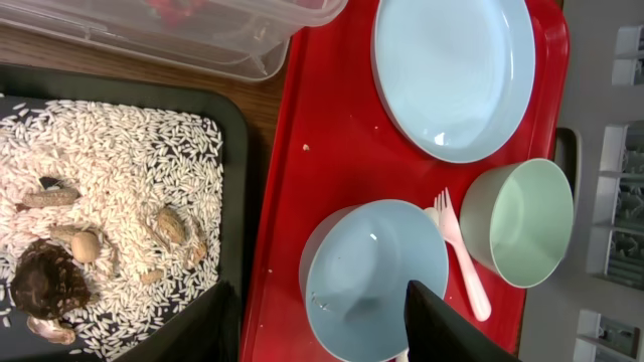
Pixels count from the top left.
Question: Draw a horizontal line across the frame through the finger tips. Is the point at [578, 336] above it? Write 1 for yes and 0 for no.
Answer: 0.

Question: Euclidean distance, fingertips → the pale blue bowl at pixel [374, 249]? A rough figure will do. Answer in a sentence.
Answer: Distance from the claw tips to the pale blue bowl at pixel [374, 249] is estimated at 186 mm.

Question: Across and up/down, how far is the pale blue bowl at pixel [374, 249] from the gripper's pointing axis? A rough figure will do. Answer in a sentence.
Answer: The in-plane displacement from the gripper axis to the pale blue bowl at pixel [374, 249] amounts to 44 mm to the right and 100 mm down.

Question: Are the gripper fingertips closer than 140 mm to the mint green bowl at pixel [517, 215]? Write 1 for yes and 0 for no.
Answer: 0

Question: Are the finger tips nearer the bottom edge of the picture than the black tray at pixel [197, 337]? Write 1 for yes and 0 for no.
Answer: 0.

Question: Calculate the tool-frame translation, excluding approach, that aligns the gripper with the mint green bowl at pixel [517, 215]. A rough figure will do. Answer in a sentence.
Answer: To line the gripper up with the mint green bowl at pixel [517, 215] in its own frame, it should move 209 mm to the right and 112 mm down.

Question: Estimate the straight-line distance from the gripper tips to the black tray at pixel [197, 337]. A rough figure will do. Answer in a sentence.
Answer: The gap between the jaw tips and the black tray at pixel [197, 337] is about 37 mm.

